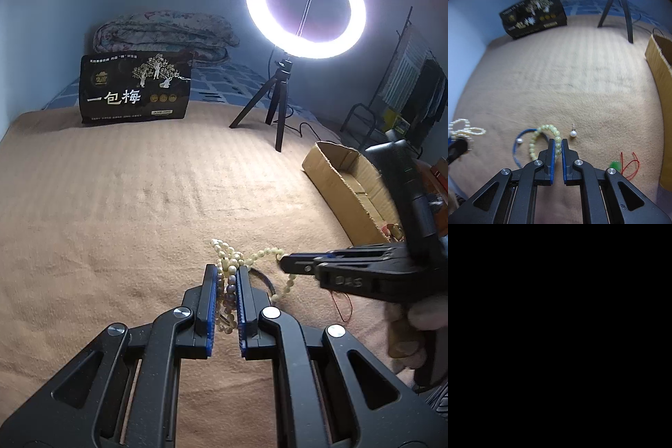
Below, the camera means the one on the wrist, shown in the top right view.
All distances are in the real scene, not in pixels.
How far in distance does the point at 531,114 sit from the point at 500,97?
4.35 inches

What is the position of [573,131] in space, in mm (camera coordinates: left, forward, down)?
(-18, 142, 27)

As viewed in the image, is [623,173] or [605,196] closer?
[605,196]

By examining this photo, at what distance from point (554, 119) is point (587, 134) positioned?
0.181ft

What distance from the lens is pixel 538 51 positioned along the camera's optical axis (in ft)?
0.813

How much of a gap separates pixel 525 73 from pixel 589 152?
209mm

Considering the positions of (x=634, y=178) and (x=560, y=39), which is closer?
(x=634, y=178)

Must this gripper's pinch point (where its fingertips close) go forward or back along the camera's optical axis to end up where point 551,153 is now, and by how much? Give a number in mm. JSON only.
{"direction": "back", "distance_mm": 40}

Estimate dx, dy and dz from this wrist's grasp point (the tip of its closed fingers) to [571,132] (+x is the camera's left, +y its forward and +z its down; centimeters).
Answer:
(-1.7, 1.4, -1.2)

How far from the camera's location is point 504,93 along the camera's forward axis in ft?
0.722

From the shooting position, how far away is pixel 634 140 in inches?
4.55

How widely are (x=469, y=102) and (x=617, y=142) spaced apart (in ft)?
1.391

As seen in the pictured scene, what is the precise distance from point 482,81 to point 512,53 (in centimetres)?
14.2

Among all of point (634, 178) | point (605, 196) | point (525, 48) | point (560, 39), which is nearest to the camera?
point (605, 196)

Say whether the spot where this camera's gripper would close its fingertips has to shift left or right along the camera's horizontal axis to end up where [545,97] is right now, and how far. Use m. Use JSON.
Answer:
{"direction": "left", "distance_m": 0.024}

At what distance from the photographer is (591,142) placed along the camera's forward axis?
13.4 cm

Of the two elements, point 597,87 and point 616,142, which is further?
point 597,87

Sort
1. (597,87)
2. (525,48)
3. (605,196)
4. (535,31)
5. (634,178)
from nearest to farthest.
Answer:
(605,196) → (634,178) → (597,87) → (525,48) → (535,31)

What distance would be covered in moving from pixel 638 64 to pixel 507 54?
385mm

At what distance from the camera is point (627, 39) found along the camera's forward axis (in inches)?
7.58

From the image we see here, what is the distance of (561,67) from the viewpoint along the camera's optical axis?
199 millimetres

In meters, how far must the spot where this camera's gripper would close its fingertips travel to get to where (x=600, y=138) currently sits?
0.056

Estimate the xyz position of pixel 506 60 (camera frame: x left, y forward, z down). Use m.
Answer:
(0.173, 0.284, -0.170)

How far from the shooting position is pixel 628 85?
5.76 inches

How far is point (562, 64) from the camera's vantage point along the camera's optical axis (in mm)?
202

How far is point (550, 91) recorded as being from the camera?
0.183 metres

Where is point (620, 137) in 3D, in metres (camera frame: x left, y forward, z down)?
(-0.082, 0.124, 0.034)
